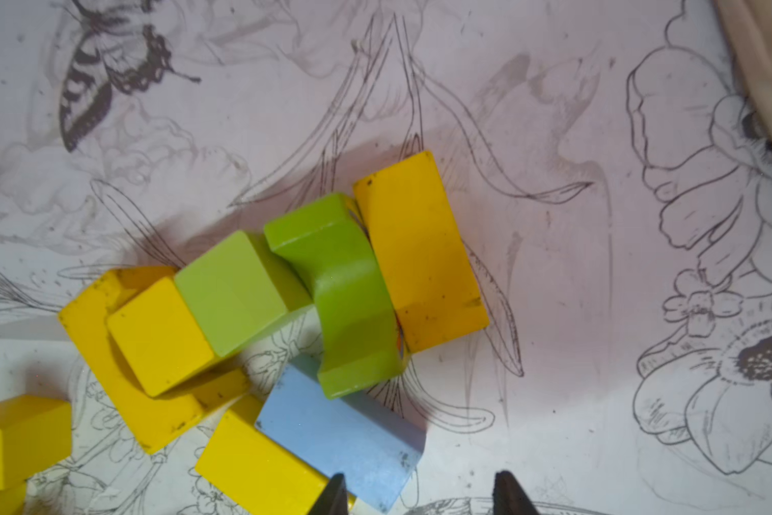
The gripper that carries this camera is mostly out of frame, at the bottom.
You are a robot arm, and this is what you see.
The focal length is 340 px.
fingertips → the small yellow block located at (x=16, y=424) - 16.6cm
